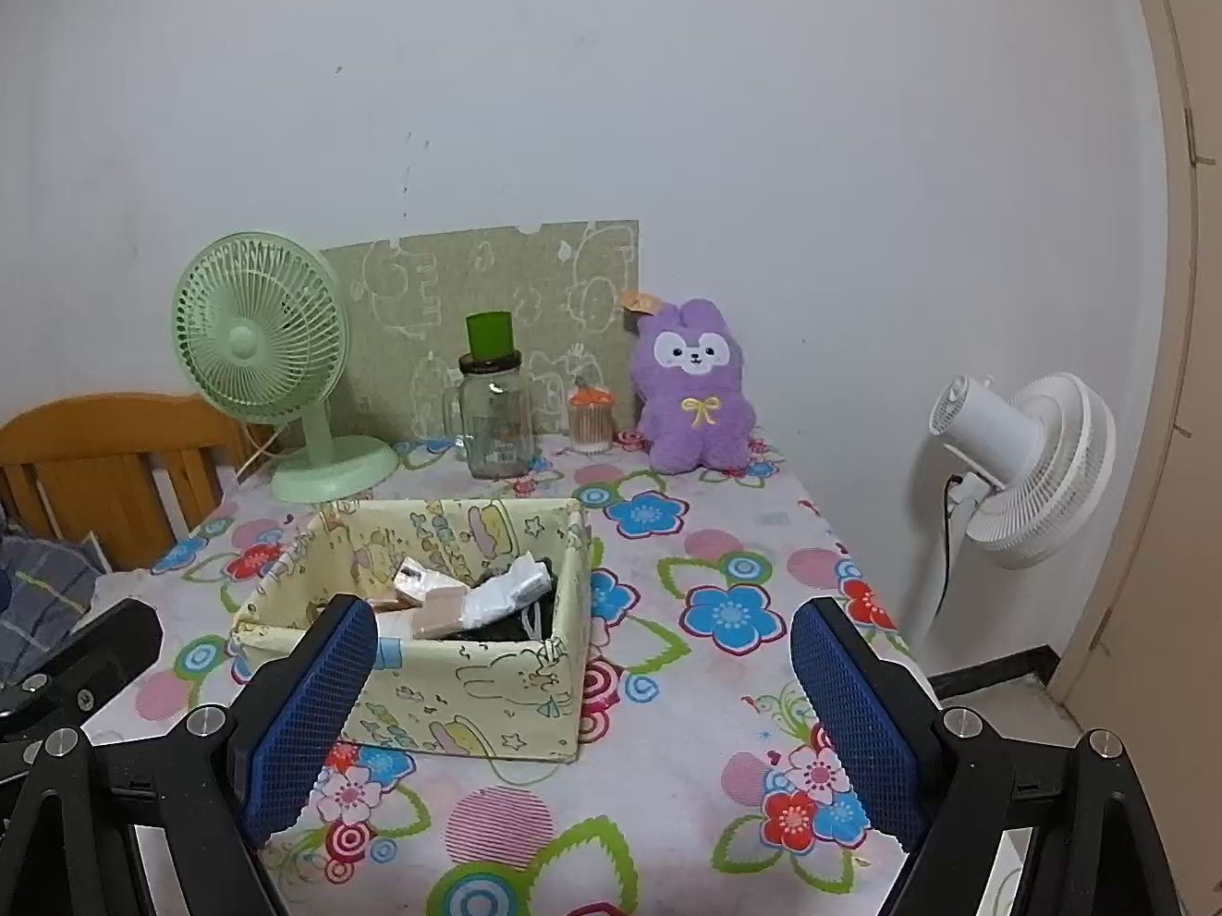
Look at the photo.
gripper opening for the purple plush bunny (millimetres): 119
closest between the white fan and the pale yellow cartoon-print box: pale yellow cartoon-print box
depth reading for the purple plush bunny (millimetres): 623
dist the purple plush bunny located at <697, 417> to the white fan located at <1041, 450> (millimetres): 476
